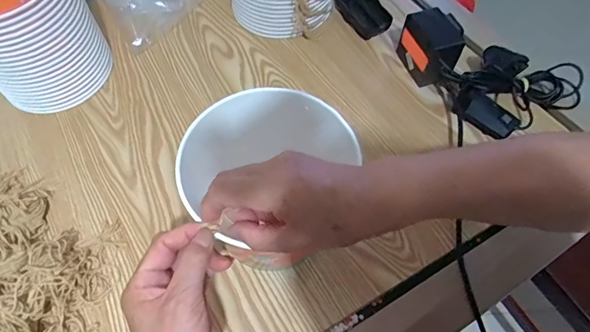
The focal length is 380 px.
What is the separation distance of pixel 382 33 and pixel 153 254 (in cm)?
50.2

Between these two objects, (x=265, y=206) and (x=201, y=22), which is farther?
(x=201, y=22)

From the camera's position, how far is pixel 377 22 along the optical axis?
61.6 centimetres

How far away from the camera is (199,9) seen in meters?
0.643

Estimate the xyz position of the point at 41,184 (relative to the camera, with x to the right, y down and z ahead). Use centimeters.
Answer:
(-32.5, 2.3, 46.3)

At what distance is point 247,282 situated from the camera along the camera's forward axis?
1.361 feet

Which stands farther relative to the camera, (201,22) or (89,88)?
(201,22)

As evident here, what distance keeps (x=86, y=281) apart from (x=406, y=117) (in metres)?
0.451

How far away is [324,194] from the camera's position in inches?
10.09

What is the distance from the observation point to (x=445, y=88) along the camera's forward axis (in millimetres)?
555

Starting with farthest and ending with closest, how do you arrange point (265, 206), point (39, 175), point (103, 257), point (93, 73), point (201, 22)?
point (201, 22) → point (93, 73) → point (39, 175) → point (103, 257) → point (265, 206)

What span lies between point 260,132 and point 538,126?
402mm

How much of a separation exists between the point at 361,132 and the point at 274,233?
0.969 ft

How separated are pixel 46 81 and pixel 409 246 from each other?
0.513 metres

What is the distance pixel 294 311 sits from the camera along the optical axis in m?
0.406

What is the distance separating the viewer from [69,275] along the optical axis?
383mm

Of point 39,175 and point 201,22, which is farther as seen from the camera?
point 201,22

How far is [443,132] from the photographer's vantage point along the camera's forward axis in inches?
20.82

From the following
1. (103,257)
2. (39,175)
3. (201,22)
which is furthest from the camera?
(201,22)

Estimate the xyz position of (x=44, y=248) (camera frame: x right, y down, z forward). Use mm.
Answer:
(-263, 86, 377)

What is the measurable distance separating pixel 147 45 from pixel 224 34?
122mm

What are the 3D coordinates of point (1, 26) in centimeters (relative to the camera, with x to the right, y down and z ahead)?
(-34.5, -16.4, 42.3)

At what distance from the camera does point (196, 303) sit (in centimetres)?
25.6
